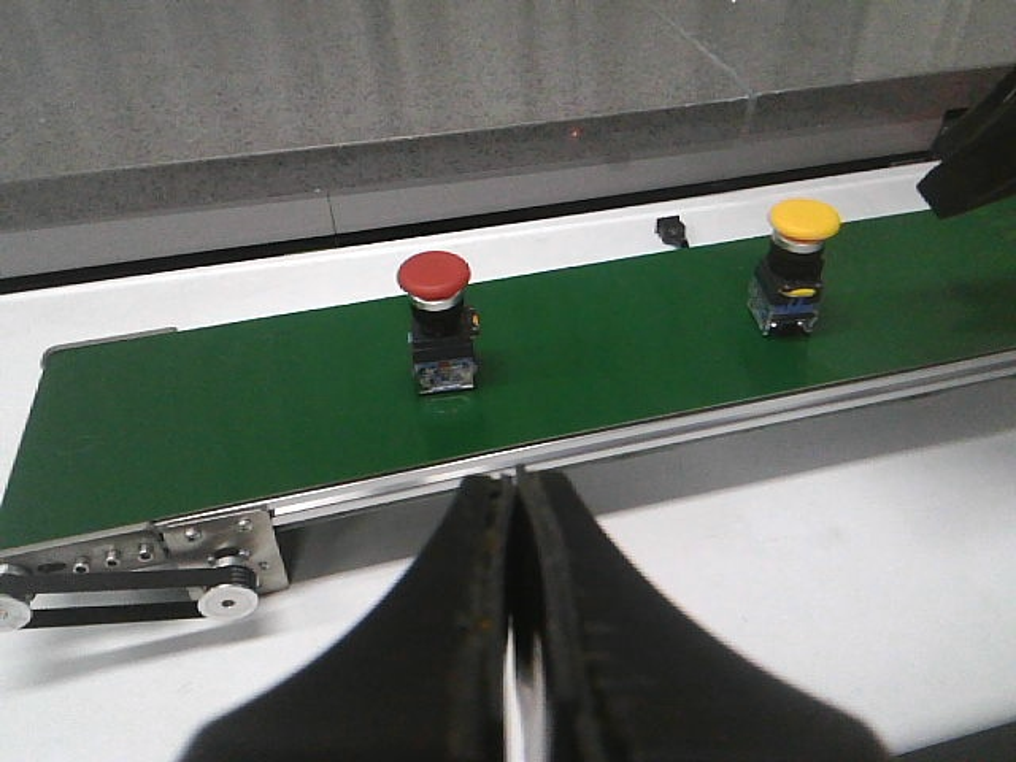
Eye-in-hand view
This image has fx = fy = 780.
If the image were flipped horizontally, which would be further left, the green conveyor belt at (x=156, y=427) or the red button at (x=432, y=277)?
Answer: The red button.
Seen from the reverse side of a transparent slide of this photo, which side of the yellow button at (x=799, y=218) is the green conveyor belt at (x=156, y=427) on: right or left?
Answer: Right.
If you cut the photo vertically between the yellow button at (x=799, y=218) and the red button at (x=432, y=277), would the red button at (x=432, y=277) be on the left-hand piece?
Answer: Yes.
